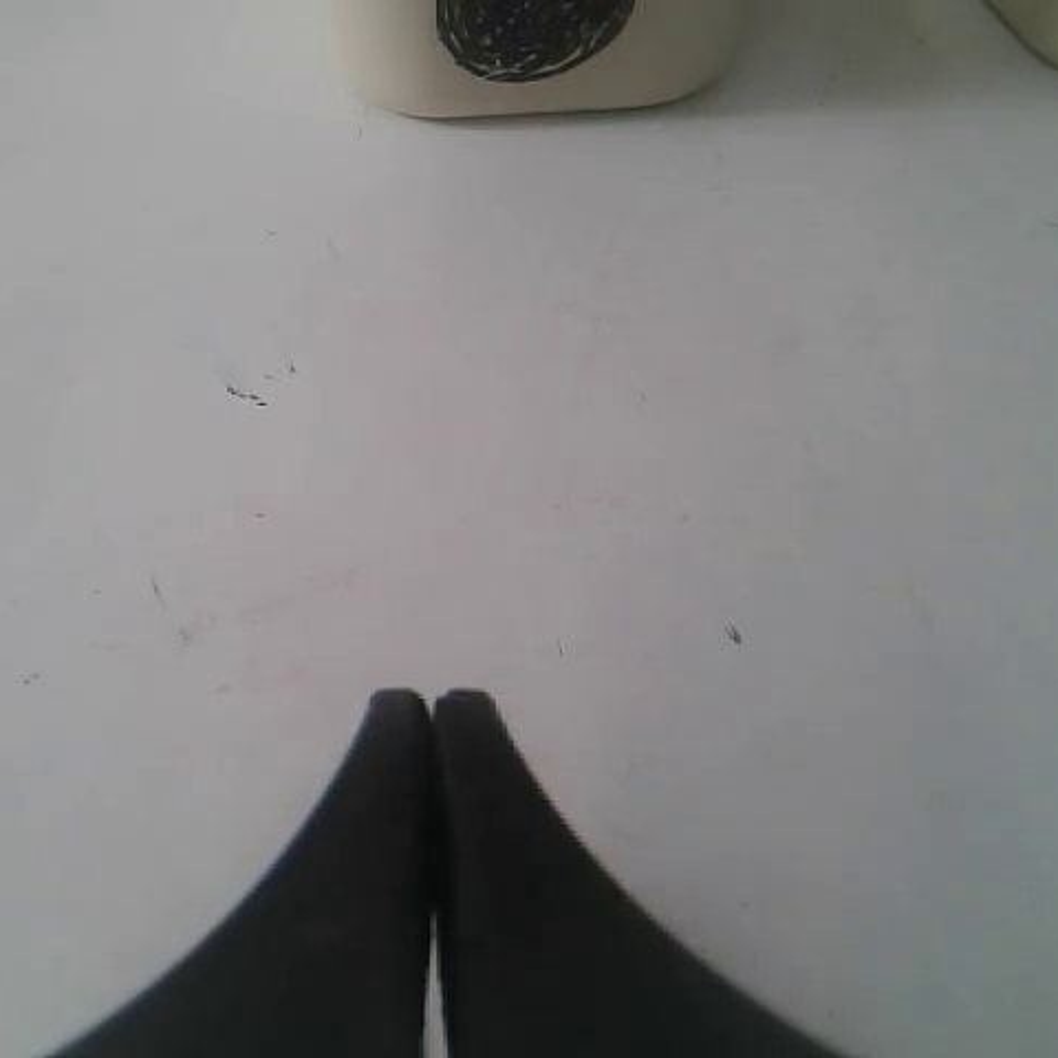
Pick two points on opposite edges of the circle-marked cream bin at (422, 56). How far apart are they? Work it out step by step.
Real span ≈ 14.3 cm
Edges: (342, 58), (728, 58)
Span in pixels = 728 - 342 = 386 px
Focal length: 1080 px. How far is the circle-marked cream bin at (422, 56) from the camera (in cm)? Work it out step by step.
Depth = focal length * real span / span in pixels = 1080 * 14.3 / 386 = 40.0 cm
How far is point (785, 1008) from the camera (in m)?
0.198
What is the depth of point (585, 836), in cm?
22.0
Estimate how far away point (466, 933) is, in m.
0.074
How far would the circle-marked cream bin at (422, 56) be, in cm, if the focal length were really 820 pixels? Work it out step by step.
Depth = focal length * real span / span in pixels = 820 * 14.3 / 386 = 30.4 cm
